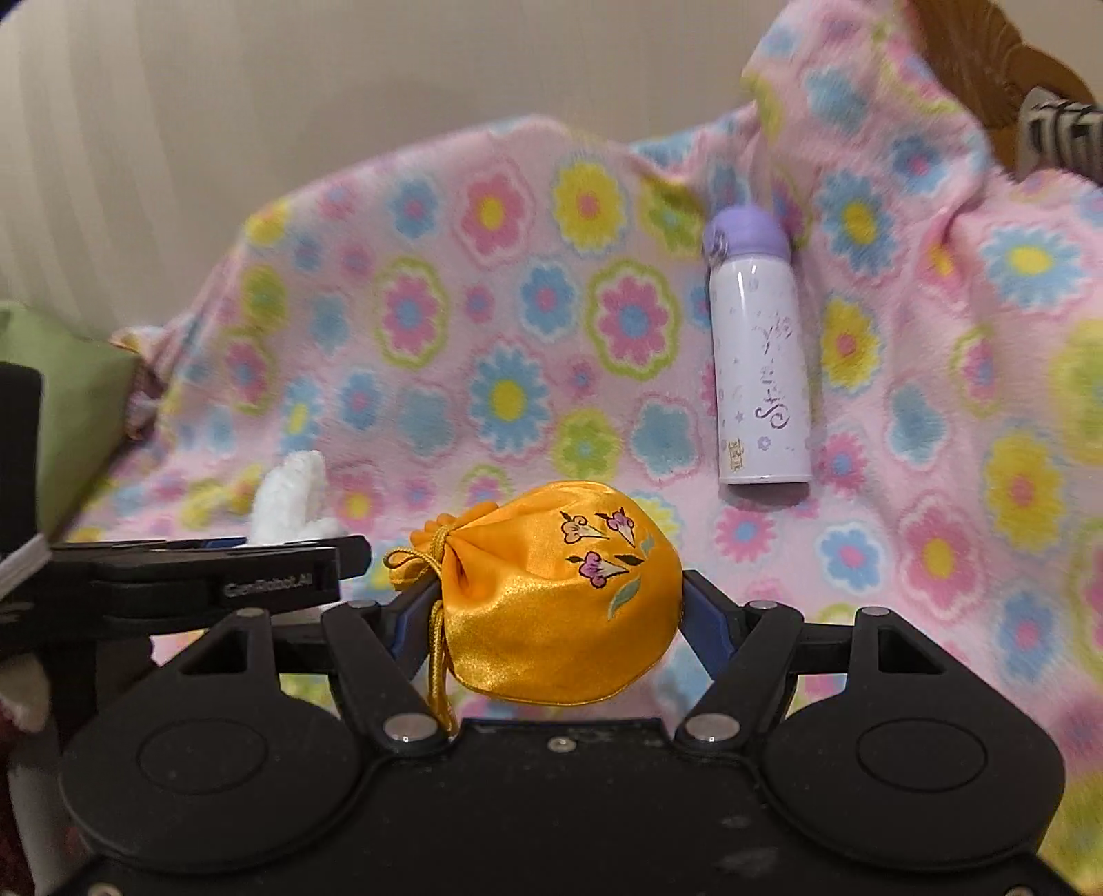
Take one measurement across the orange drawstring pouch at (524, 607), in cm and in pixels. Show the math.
Real size ≈ 6.3 cm
Edges: (430, 636), (680, 560)
Size in pixels = √((680 - 430)² + (636 - 560)²) = 261 px
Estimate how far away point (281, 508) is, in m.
0.203
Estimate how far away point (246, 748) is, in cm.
4.5
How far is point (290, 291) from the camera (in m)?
0.369
